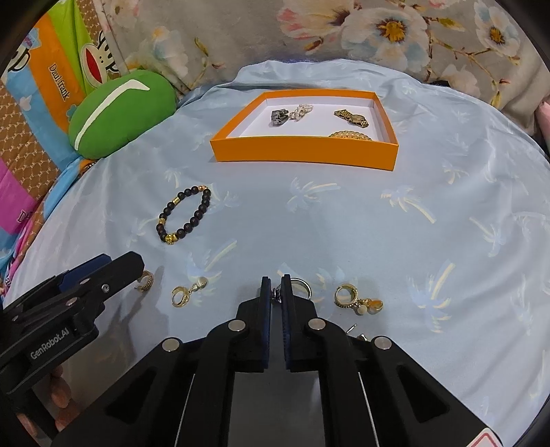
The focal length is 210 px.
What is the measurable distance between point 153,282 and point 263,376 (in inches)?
4.37

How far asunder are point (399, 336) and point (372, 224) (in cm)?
8.6

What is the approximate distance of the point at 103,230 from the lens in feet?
0.668

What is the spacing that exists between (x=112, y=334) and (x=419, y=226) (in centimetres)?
26.2

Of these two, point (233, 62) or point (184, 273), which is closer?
point (184, 273)

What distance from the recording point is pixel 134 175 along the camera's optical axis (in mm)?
278

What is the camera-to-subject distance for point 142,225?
0.194m

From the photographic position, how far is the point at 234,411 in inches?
3.31

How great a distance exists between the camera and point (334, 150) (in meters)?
0.194

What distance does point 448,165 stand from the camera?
0.600 ft

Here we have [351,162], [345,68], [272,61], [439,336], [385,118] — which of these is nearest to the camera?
[439,336]

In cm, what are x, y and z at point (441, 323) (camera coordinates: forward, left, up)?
(9.4, -10.3, -5.7)

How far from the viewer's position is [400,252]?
0.433ft

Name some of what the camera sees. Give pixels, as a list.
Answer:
- silver ring [299, 286]

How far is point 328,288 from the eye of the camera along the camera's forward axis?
0.126 m

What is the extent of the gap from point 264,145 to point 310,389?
0.708 ft

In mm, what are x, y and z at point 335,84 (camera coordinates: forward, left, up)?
(333, -115, 288)

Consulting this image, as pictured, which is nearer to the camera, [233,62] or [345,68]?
[345,68]
